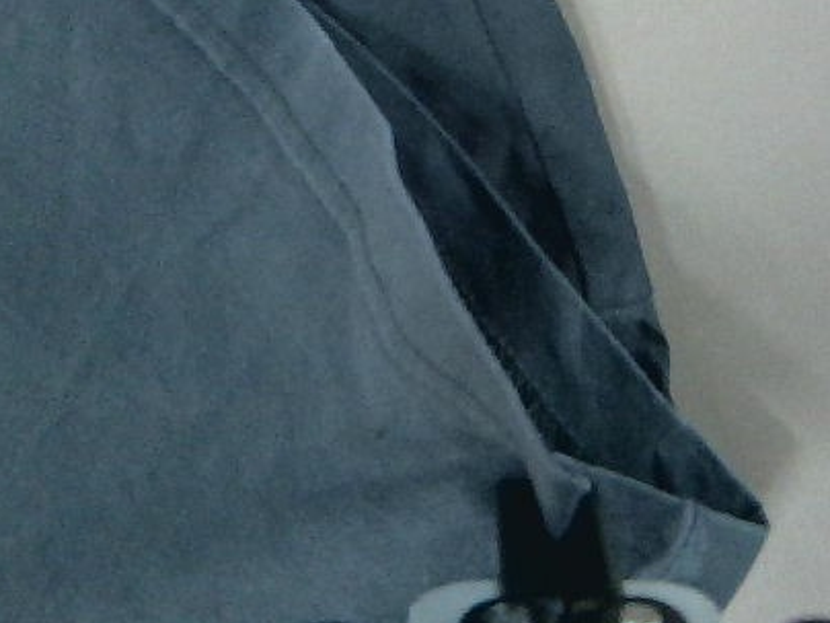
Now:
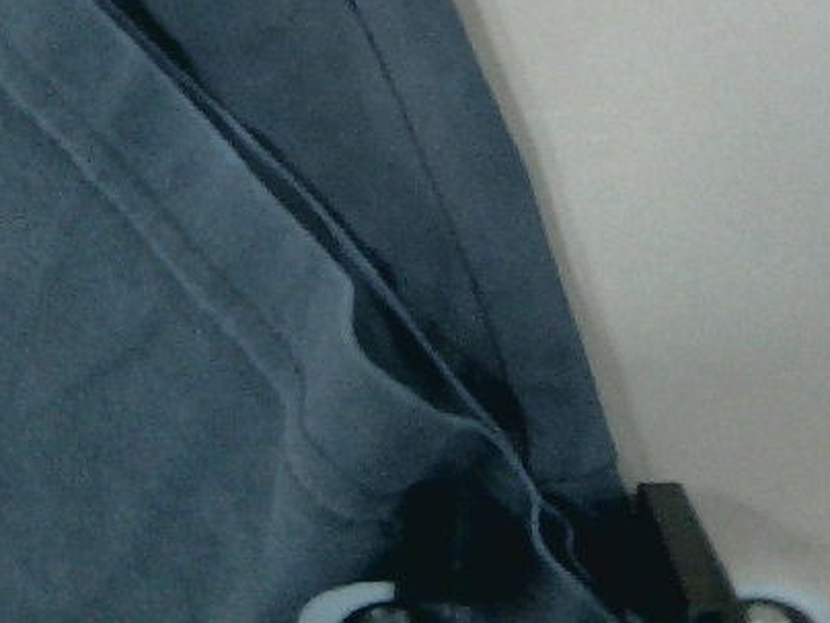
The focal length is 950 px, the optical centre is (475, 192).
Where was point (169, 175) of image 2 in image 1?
[285, 57]
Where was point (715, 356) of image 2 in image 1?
[741, 200]
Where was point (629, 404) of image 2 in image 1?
[668, 240]
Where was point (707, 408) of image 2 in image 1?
[733, 242]
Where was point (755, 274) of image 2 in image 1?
[774, 130]
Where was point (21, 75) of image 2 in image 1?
out of view
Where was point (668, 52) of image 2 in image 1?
out of view
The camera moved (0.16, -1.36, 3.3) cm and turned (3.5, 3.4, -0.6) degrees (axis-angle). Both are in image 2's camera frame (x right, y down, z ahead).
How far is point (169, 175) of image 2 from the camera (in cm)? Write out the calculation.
Match in image 1: (285, 57)
Lens distortion: small
With the camera's turn undone = (285, 57) rotated by (-3.5, -3.4, 0.6) degrees = (228, 112)
Shift in y = 112 - 175 = -63 px
Pixels from centre = 112 - 192 = -80 px
Depth = (focal length · move down - pixels from centre · move ahead) / shift = (950 · (-1.36) - (-80) · 3.3) / (-63) = (-1292 - (-264)) / (-63) = -1028 / (-63) = 16.3 cm
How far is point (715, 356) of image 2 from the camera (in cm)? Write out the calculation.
Match in image 1: (741, 200)
Lens distortion: small
With the camera's turn undone = (741, 200) rotated by (-3.5, -3.4, 0.6) degrees = (681, 260)
Shift in y = 260 - 356 = -96 px
Pixels from centre = 260 - 192 = 68 px
Depth = (focal length · move down - pixels from centre · move ahead) / shift = (950 · (-1.36) - 68 · 3.3) / (-96) = (-1292 - 224.4) / (-96) = -1516.4 / (-96) = 15.8 cm
